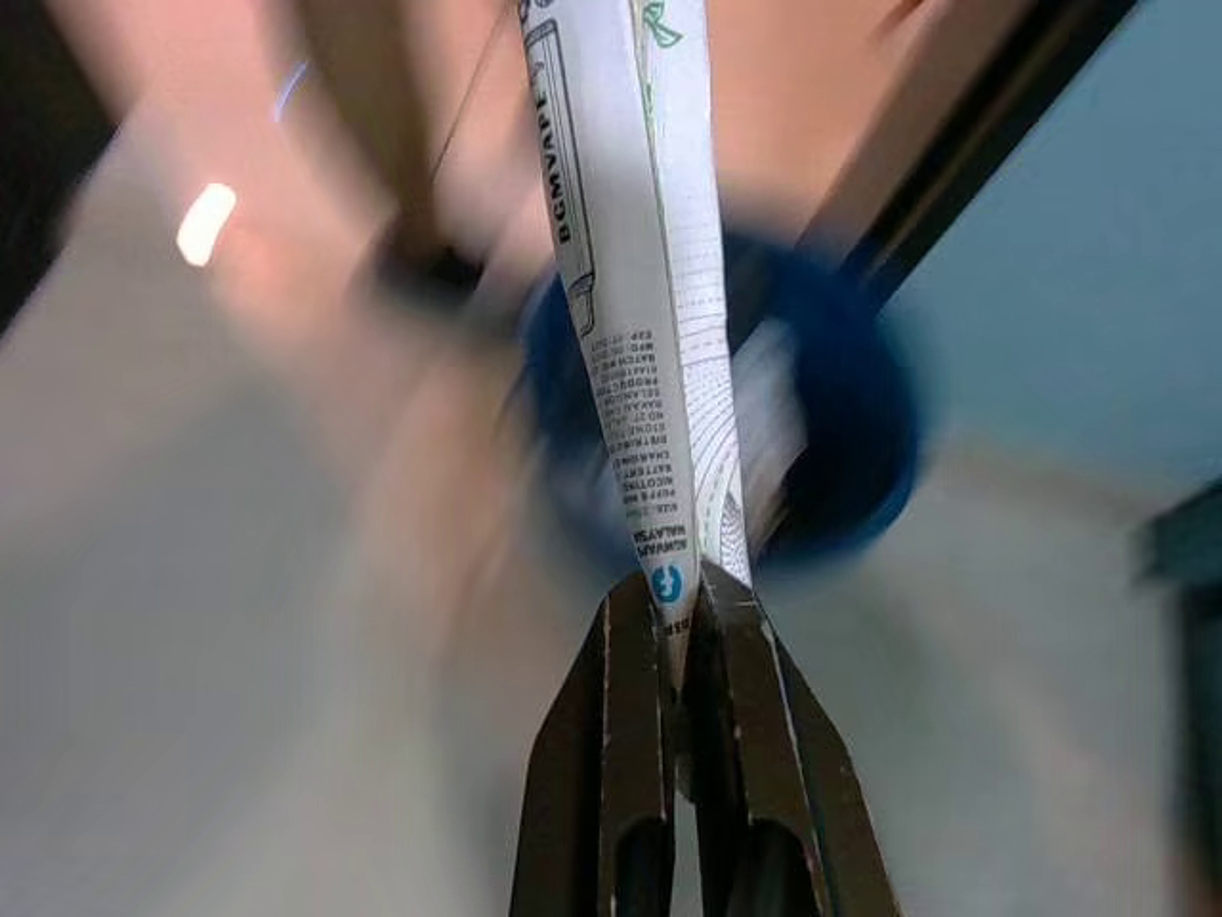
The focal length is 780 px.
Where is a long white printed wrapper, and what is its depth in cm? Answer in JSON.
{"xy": [617, 67], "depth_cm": 8.6}
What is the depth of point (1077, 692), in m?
0.764
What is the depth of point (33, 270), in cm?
78.5
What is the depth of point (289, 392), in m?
0.777
